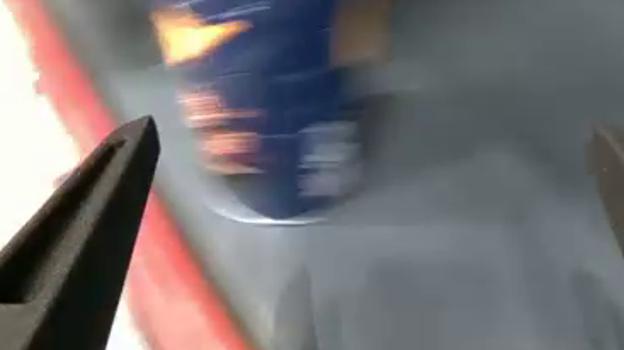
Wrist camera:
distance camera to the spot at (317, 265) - 22.1 cm
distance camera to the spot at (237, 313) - 21.3 cm
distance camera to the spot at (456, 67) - 29.2 cm
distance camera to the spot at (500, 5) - 32.3 cm
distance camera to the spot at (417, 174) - 24.8 cm
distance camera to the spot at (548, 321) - 20.5 cm
